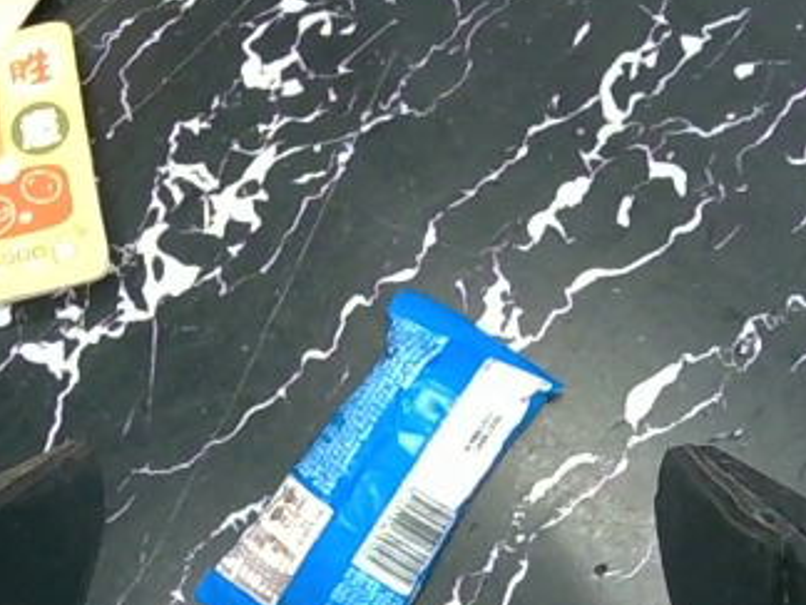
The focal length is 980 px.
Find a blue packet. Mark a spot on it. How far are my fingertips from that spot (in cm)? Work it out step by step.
Where the fingertips would meet: at (381, 463), depth ≈ 14.9 cm
Blue packet: at (394, 469), depth ≈ 30.7 cm
Ahead = object depth − fingertip depth = 30.7 − 14.9 = 15.8 cm
Right of the fingertips ≈ -0.5 cm
Down from the fingertips ≈ 2.0 cm
Distance = √(ahead² + right² + down²) = √(15.8² + (-0.5)² + 2.0²) = 15.9 cm
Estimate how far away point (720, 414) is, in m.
0.326
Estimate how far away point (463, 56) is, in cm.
35.7
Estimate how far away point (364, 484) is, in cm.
30.7
